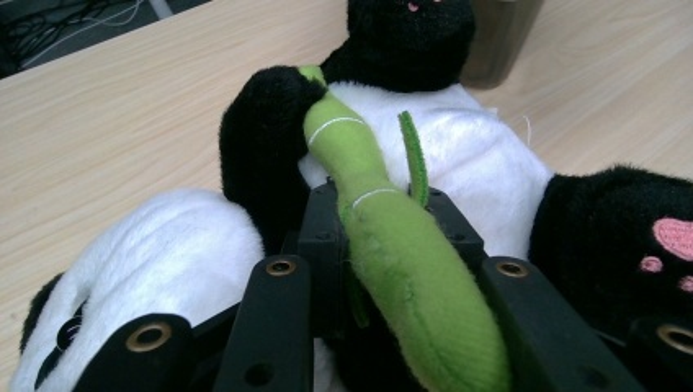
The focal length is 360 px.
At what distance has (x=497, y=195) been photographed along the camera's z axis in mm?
105

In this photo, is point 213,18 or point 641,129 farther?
point 213,18

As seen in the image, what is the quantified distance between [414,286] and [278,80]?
7.8 centimetres

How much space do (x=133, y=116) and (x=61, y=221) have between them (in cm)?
11.4

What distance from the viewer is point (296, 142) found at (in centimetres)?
11.6

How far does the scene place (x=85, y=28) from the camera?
1659 mm

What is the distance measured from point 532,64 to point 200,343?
37.1cm

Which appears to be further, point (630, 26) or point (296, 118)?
point (630, 26)

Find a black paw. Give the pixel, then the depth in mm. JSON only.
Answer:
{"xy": [265, 139], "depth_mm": 116}

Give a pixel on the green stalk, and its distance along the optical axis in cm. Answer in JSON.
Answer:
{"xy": [407, 245], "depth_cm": 7.0}

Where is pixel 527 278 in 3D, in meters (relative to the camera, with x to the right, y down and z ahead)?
(0.036, 0.016, 0.069)

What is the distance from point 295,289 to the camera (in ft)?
0.22

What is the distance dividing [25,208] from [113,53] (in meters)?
0.21

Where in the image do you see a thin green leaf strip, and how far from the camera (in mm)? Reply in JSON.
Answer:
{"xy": [415, 159], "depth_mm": 96}

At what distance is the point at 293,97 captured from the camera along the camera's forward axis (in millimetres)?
110

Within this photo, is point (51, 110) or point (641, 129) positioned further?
point (51, 110)

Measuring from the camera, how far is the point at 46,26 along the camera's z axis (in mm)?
1686

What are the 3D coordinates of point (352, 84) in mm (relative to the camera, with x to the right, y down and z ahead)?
(3, -44, 141)

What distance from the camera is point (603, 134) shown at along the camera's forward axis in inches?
11.08

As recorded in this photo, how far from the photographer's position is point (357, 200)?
0.08 meters
